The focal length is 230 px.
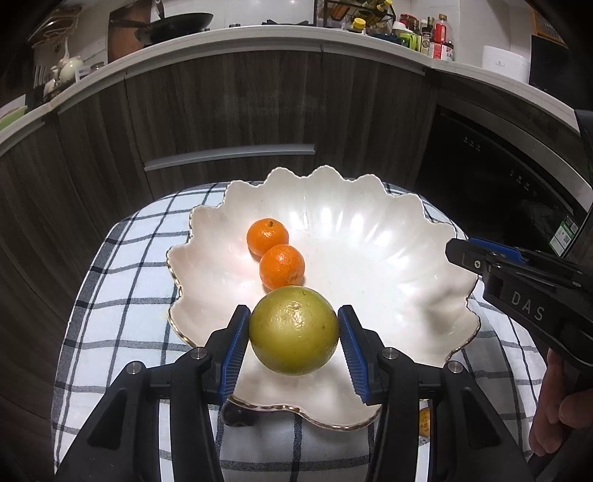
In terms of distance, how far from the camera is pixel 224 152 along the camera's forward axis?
64.4 centimetres

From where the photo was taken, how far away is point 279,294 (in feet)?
0.349

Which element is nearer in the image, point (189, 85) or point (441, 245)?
point (441, 245)

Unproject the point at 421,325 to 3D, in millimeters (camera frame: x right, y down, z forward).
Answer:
(121, 69, 183)

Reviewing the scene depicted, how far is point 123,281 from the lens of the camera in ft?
0.726

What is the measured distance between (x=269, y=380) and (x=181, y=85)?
71.5 cm

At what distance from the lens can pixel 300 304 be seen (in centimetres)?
10.1

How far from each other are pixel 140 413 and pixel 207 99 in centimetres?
70.4

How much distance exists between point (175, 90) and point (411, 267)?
71.4cm

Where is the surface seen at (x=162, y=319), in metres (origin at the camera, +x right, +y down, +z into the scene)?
(-0.133, 0.067, 0.197)

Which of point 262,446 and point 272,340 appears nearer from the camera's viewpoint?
point 272,340

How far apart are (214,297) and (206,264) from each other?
34 millimetres

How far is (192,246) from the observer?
7.72 inches

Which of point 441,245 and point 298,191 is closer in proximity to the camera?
point 441,245

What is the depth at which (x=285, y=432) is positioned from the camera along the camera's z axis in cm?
13.7

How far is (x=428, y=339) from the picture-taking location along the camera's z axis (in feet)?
0.535

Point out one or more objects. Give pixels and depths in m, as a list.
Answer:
- yellow-green citrus (294, 329): 0.094 m

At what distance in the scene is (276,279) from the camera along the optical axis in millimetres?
201
